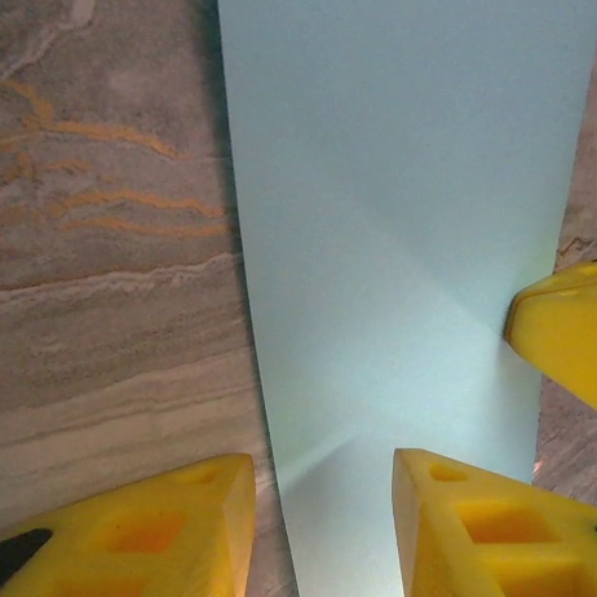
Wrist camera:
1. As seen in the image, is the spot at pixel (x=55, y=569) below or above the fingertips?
below
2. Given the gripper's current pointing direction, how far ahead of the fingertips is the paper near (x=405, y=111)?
0.030 m
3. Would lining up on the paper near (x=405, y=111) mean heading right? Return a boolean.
true
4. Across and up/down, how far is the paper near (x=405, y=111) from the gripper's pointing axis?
right 0.015 m and up 0.061 m
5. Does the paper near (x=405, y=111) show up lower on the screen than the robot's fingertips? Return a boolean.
false
